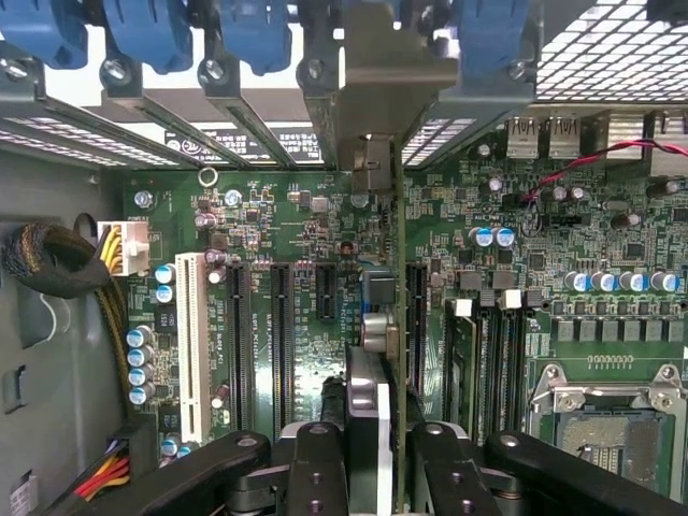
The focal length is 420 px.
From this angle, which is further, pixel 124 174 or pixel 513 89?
pixel 124 174

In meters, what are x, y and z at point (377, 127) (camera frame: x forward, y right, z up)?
(0.114, 0.009, 0.037)

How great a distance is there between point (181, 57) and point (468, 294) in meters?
0.16

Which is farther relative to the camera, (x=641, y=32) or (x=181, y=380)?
(x=181, y=380)

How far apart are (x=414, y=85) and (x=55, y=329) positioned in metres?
0.15

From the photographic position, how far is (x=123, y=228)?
0.17 meters

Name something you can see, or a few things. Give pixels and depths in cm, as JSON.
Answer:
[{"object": "motherboard", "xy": [300, 226], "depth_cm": 19.6}]

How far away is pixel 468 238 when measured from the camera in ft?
0.64

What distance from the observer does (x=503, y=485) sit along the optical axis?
0.298 feet

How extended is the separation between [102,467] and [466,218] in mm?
189

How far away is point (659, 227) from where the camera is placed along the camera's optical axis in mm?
196

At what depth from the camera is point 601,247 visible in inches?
7.73

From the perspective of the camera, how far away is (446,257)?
0.20 metres

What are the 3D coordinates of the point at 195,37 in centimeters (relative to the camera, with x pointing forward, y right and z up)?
(8.0, -2.8, 4.3)

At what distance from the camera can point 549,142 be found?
0.583 ft

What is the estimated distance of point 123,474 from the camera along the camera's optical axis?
180mm

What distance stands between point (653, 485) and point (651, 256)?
112 mm

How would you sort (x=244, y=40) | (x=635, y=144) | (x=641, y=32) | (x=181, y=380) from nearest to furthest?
(x=244, y=40) < (x=641, y=32) < (x=635, y=144) < (x=181, y=380)
